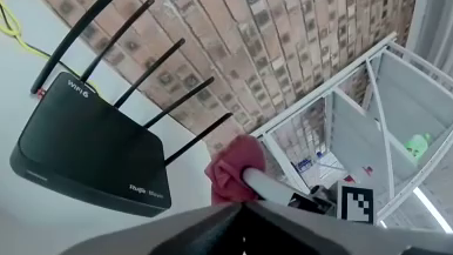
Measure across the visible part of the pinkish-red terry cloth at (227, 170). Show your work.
True size ≈ 8.8 cm
Opposite edges: (206, 175), (265, 164)
Size in pixels = √((265 − 206)² + (175 − 164)²) = 60 px
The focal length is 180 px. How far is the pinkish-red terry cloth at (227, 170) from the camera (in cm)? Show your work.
Distance from the camera = focal length × true size / size in pixels = 180 × 8.8 / 60 = 26.4 cm
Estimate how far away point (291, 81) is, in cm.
81.3
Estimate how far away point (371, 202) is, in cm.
19.0
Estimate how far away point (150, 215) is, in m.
0.270
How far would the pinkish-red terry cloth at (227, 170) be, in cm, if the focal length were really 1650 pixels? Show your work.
Distance from the camera = focal length × true size / size in pixels = 1650 × 8.8 / 60 = 242.0 cm
